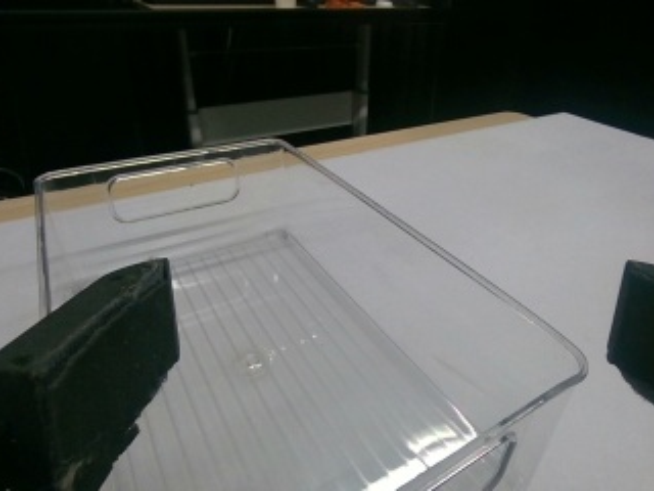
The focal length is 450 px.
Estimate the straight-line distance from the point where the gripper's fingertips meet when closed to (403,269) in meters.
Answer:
0.131

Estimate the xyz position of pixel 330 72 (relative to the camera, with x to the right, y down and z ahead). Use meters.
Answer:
(0.017, -0.789, 2.027)

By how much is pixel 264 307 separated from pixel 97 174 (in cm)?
13.5

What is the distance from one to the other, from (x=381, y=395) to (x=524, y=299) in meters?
0.138

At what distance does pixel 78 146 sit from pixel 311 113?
3.469ft

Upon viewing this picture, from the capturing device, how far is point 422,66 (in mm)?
1915

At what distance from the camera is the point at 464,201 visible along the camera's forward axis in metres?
0.436

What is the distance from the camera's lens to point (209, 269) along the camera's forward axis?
332 mm

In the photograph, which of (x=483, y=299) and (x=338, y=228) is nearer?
(x=483, y=299)

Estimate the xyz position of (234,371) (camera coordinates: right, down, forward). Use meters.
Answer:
(-0.051, 0.070, 0.249)

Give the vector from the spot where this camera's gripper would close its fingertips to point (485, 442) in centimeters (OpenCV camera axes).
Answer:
(3.2, 5.3, 2.1)

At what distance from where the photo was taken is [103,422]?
2.59 inches

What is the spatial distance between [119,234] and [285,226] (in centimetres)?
12.8

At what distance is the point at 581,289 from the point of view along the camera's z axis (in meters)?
0.315

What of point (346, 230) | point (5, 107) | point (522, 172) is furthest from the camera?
point (5, 107)

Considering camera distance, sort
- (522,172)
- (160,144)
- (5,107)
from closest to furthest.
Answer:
(522,172) < (5,107) < (160,144)

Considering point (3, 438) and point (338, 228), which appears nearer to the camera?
point (3, 438)

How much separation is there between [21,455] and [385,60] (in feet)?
6.843

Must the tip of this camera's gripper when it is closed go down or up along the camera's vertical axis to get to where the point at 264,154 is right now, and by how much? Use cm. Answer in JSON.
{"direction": "up", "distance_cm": 7.4}

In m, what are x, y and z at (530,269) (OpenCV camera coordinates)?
(0.160, 0.018, 0.338)

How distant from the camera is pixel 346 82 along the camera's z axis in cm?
209.3

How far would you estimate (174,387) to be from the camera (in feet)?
0.784

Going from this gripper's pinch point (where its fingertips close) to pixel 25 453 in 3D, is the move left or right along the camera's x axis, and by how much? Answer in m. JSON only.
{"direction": "left", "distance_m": 0.054}

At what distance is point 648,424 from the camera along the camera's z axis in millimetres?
220

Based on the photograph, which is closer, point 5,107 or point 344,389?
point 344,389

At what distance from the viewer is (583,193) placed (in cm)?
45.5

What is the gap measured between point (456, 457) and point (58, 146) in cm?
141.3
